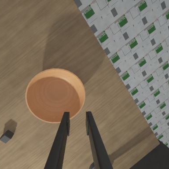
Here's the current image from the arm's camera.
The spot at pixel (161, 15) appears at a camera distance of 1093 millimetres.
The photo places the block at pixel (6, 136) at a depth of 269 millimetres.
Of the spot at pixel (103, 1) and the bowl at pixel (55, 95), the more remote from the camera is the spot at pixel (103, 1).
